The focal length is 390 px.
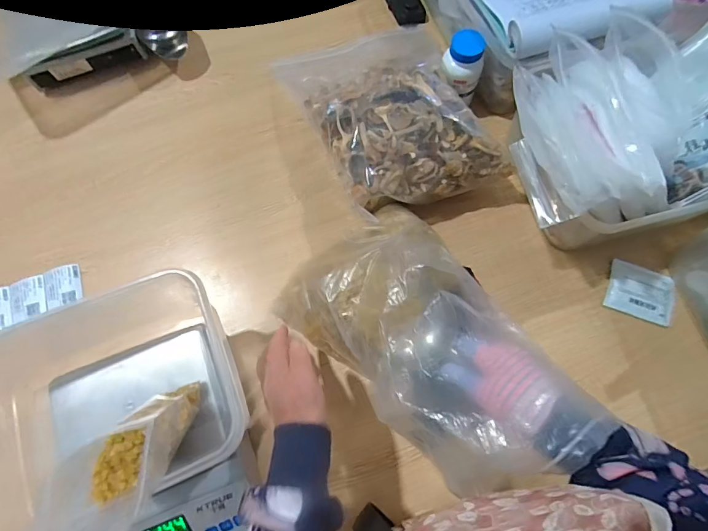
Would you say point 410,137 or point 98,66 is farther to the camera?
point 98,66

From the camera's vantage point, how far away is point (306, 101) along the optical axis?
611 millimetres

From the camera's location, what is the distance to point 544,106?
43.0cm

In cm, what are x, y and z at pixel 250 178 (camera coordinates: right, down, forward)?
(-16.2, -13.6, 61.3)

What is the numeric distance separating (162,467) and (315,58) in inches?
24.04

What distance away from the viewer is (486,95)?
626 mm

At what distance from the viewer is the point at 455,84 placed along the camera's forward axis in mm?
581

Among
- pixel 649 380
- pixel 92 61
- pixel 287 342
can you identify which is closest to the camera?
pixel 287 342

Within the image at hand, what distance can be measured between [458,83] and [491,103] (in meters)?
0.080

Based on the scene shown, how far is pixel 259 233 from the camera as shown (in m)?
0.587

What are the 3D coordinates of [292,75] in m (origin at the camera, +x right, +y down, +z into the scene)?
(-0.097, -0.302, 0.624)

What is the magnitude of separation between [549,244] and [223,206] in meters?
0.487

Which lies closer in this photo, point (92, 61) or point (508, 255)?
point (508, 255)

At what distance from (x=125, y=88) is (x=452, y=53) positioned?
53.8 centimetres

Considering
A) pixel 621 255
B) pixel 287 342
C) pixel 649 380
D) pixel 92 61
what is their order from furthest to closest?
pixel 92 61 → pixel 621 255 → pixel 649 380 → pixel 287 342

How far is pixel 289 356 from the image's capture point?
1.312 ft

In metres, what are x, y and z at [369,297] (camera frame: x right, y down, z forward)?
(0.017, 0.036, 0.447)

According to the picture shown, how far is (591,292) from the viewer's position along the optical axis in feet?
1.780

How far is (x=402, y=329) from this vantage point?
1.510ft

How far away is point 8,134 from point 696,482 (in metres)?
0.976

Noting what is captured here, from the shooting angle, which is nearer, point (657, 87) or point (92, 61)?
point (657, 87)

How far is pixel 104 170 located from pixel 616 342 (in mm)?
784

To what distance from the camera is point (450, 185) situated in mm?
533
